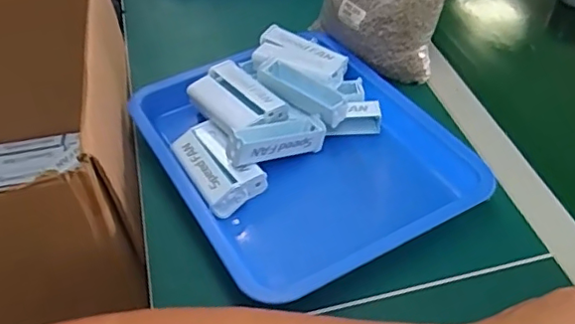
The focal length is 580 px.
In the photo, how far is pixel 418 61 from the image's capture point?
0.690 meters

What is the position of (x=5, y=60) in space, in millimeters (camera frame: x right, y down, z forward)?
(-380, -137, 783)

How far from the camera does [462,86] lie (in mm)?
762

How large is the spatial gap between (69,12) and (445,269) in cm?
56.8

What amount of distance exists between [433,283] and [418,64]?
11.47 inches

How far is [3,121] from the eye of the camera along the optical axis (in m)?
0.850

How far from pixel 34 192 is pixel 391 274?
29.9cm

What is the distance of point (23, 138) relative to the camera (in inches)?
34.39

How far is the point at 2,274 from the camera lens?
515 mm

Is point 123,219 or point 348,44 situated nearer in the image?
point 123,219

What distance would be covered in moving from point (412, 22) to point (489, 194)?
0.238m

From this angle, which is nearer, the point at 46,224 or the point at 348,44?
the point at 46,224

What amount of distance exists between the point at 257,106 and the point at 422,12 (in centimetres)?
22.9

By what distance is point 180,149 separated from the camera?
0.599 m

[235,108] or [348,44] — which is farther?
[348,44]

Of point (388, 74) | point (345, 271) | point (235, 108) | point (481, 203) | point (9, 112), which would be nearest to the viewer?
point (345, 271)

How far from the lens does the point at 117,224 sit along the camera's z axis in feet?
1.756

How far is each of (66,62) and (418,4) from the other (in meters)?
0.477

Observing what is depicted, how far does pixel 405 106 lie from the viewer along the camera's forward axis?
63.3cm

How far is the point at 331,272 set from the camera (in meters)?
0.475

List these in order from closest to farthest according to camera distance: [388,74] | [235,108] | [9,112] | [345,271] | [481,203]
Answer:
[345,271] < [481,203] < [235,108] < [388,74] < [9,112]

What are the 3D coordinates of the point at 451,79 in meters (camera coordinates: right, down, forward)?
(0.207, -0.105, 0.744)

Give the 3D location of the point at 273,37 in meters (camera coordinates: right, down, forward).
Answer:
(-0.016, -0.145, 0.682)
